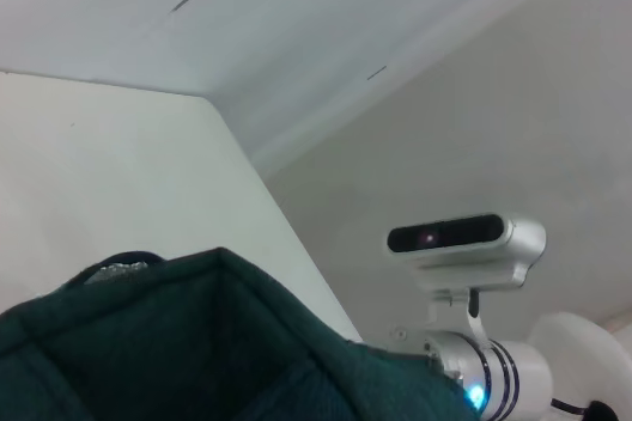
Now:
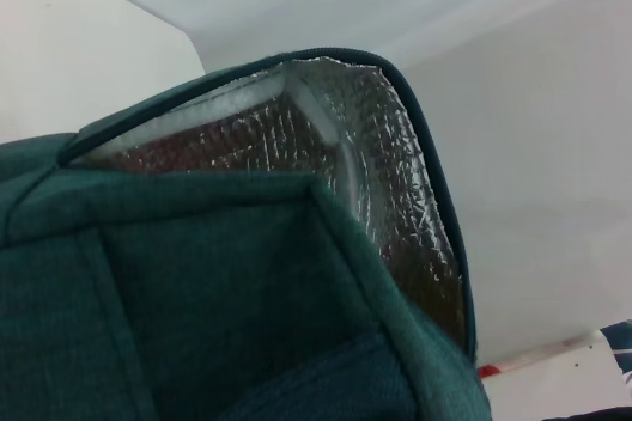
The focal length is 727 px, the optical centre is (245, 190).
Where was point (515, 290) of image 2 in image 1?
[584, 259]
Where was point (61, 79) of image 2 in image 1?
[92, 187]
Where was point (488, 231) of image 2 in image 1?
[546, 206]
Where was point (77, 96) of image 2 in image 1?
[108, 197]
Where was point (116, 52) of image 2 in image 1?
[139, 141]
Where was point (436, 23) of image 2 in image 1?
[446, 23]
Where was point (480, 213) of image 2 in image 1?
[534, 190]
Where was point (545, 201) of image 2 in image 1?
[596, 167]
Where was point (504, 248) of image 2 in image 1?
[565, 220]
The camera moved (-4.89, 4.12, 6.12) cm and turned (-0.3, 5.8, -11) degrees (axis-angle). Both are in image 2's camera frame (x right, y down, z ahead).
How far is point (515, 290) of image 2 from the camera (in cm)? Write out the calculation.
Same point in image 1: (584, 259)
Lens distortion: small
With the camera's turn undone = (584, 259) rotated by (0.3, -5.8, 11) degrees = (480, 307)
Parallax in x = 480 - 515 = -35 px
Pixels from centre = 480 - 245 = 235 px
Depth = (focal length × move right - pixels from centre × move ahead) / parallax = (727 × (-4.89) - 235 × 6.12) / (-35) = (-3555.03 - 1438.2) / (-35) = -4993.23 / (-35) = 142.7 cm
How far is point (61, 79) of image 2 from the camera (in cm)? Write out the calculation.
Same point in image 1: (92, 187)
Lens distortion: small
With the camera's turn undone = (92, 187) rotated by (0.3, -5.8, 11) degrees = (18, 146)
Parallax in y = 146 - 79 = 67 px
Pixels from centre = 146 - 190 = -44 px
Depth = (focal length × move down - pixels from centre × move ahead) / parallax = (727 × 4.12 - (-44) × 6.12) / 67 = (2995.24 - (-269.28)) / 67 = 3264.52 / 67 = 48.7 cm
